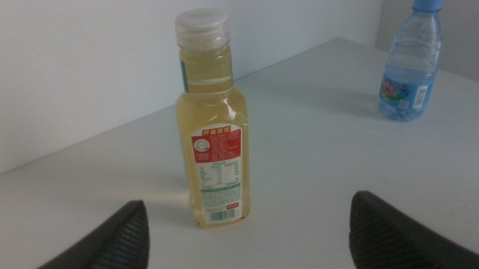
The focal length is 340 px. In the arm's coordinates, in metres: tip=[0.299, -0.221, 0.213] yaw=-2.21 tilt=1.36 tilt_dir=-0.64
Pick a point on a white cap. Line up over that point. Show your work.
White cap: at (201, 24)
Going straight down, the gripper lands: below the image
Error right in the image ≈ -0.029 m
Error up in the image ≈ 0.160 m
Image right, in the arm's axes = (cos(yaw), sin(yaw)) = (cos(-2.21), sin(-2.21)) = (-0.597, -0.803)
Image up, in the arm's axes = (-sin(yaw), cos(yaw)) = (0.803, -0.597)
Move = error right × image right + error up × image up = -0.029 × (-0.597, -0.803) + 0.160 × (0.803, -0.597) = (0.146, -0.072) m
Target = tip + move = (0.299, -0.221) + (0.146, -0.072) = (0.445, -0.293) m
Distance to move = √(0.146² + (-0.072)²) = 0.163 m
Already lined up (within 0.02 m)? 0.163 ≥ 0.02, so no
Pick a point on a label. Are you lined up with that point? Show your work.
Label: at (218, 168)
Going straight down, the gripper lands: below the image
Error right in the image ≈ -0.024 m
Error up in the image ≈ 0.156 m
Image right, in the arm's axes = (cos(yaw), sin(yaw)) = (cos(-2.21), sin(-2.21)) = (-0.597, -0.803)
Image up, in the arm's axes = (-sin(yaw), cos(yaw)) = (0.803, -0.597)
Move = error right × image right + error up × image up = -0.024 × (-0.597, -0.803) + 0.156 × (0.803, -0.597) = (0.140, -0.074) m
Target = tip + move = (0.299, -0.221) + (0.140, -0.074) = (0.439, -0.295) m
Distance to move = √(0.140² + (-0.074)²) = 0.158 m
Lined up (within 0.02 m)? 0.158 ≥ 0.02, so no
